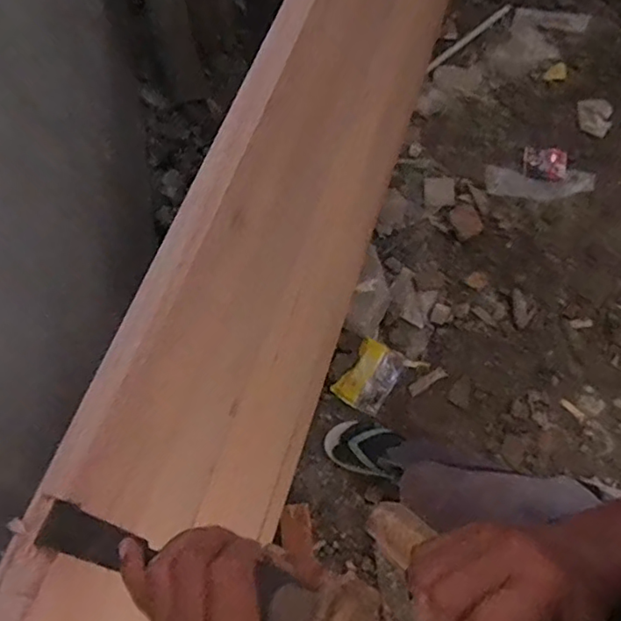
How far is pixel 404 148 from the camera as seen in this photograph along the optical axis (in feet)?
5.596

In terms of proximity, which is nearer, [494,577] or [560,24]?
[494,577]

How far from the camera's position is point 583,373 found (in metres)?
1.450

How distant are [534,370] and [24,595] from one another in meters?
1.296

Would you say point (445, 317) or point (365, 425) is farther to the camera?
point (445, 317)

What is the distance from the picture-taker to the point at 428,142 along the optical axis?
1727 millimetres

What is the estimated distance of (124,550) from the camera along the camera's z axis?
0.359m

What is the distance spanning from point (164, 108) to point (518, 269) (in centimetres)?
105.4

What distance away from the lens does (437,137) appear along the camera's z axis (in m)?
1.738

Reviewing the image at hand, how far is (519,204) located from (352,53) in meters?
0.646

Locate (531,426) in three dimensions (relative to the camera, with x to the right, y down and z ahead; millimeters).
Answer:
(529, 279, 1398)

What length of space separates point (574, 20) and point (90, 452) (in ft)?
7.411

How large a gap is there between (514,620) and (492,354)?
124.1 cm

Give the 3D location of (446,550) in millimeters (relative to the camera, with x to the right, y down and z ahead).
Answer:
(79, 140, 341)

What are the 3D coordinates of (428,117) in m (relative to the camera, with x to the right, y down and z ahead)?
(0.356, -0.581, 1.758)

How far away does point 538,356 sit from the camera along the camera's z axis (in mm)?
1478

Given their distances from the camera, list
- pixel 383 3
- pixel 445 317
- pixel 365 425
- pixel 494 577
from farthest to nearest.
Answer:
pixel 383 3
pixel 445 317
pixel 365 425
pixel 494 577

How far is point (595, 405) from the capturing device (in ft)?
4.654

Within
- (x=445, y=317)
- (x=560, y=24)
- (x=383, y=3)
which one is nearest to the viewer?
(x=445, y=317)

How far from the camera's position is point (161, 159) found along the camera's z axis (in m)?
1.563

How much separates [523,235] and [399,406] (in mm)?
613

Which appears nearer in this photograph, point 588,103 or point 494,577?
point 494,577

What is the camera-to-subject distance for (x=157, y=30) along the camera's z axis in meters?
1.511
